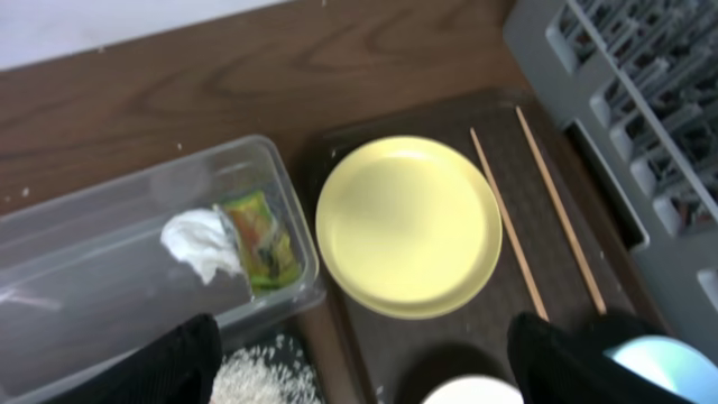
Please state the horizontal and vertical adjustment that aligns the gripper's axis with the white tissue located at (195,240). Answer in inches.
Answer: left by 5.9 inches, down by 4.1 inches
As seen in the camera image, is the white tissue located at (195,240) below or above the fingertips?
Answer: above
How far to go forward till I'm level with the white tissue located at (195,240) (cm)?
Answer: 21.1 centimetres
